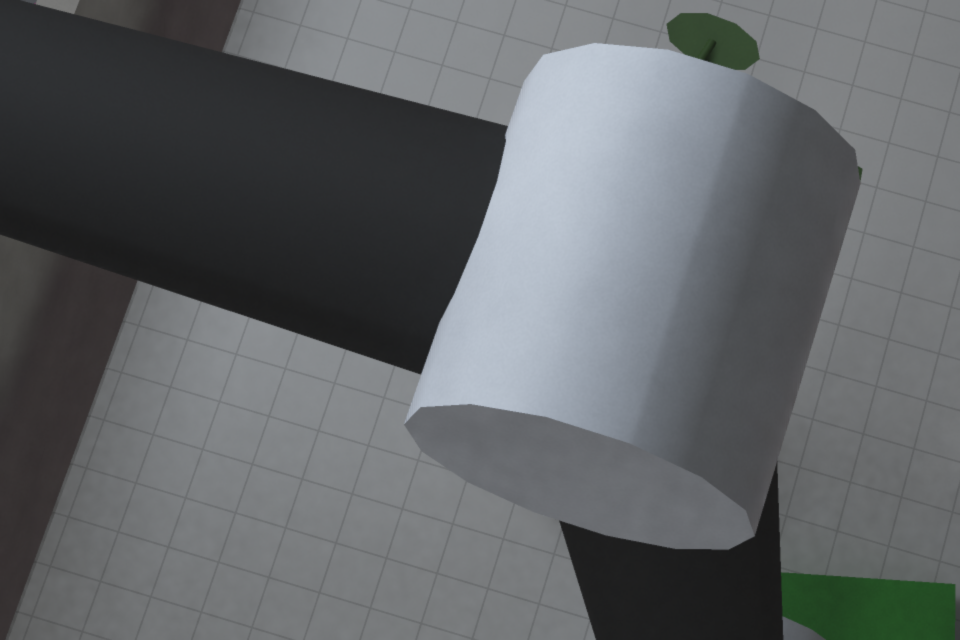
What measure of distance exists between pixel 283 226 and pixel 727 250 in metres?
0.13

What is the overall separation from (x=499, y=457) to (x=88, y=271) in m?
0.83

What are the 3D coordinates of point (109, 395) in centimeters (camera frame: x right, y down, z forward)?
(-19.4, 3.9, 136.7)

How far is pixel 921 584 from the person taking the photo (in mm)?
1313

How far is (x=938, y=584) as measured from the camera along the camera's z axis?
131.3cm

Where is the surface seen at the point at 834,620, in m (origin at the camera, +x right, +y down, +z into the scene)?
(0.177, 0.150, 1.307)

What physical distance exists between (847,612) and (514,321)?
2.319ft

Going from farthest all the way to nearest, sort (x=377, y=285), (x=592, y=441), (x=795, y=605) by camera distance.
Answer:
1. (x=795, y=605)
2. (x=377, y=285)
3. (x=592, y=441)

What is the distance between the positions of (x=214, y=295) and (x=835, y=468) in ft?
2.21

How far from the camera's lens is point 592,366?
24.74 inches

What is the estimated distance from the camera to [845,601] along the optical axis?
131.0 cm

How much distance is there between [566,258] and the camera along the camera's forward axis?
641 millimetres

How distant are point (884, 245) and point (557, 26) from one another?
215mm

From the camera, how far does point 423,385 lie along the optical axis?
66.2cm

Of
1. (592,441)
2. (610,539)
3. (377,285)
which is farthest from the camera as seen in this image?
(610,539)

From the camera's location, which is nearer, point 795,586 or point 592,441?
point 592,441

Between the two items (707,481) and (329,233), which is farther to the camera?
(329,233)

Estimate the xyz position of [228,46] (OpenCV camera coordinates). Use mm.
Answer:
(-138, -150, 1431)

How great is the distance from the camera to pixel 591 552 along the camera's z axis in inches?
31.76

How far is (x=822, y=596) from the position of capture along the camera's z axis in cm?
131.1

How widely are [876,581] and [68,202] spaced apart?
663 mm

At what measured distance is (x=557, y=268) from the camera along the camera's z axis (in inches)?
25.23
